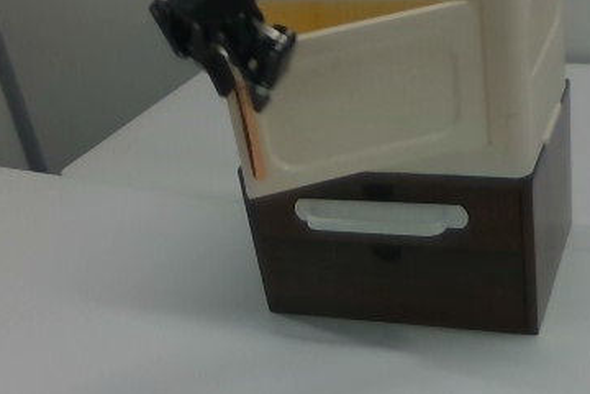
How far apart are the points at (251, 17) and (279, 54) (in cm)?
3.8
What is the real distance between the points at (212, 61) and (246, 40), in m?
0.074
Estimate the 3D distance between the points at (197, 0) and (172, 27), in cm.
9.9
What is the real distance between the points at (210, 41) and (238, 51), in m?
0.032
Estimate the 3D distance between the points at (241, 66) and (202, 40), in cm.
4.0
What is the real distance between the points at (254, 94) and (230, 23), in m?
0.085
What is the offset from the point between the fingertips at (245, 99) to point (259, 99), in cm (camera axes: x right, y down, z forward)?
1.6, 0.4, -2.6
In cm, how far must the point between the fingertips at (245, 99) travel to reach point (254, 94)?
3.7
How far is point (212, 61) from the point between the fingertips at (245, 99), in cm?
5.1
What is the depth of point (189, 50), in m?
0.893
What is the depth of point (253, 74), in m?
0.871
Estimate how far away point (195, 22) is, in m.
0.803
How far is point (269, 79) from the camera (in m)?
0.860
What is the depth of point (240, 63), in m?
0.854
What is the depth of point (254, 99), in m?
0.901
